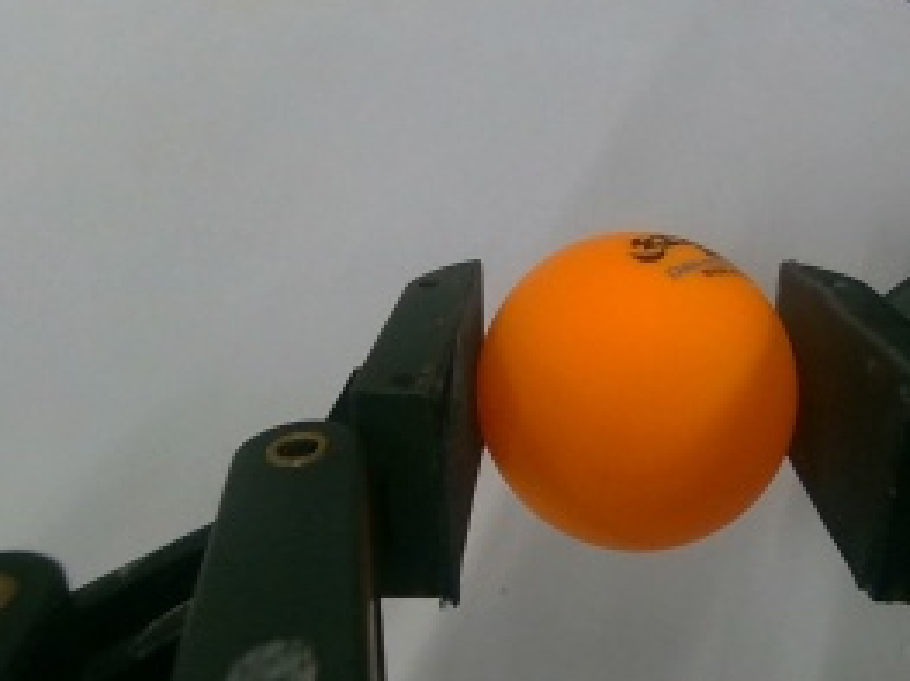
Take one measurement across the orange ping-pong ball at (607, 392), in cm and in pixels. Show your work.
True size: about 3.8 cm
Endpoints: (479, 392), (797, 392)
Size in the image = 797 - 479 = 318 px
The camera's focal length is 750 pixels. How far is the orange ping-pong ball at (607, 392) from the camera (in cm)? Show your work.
Distance = focal length * true size / size in the image = 750 * 3.8 / 318 = 9.0 cm
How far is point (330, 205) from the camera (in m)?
0.193
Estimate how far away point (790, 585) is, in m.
0.163
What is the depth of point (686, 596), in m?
0.157
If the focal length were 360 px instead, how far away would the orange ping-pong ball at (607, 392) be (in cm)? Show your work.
Distance = focal length * true size / size in the image = 360 * 3.8 / 318 = 4.3 cm
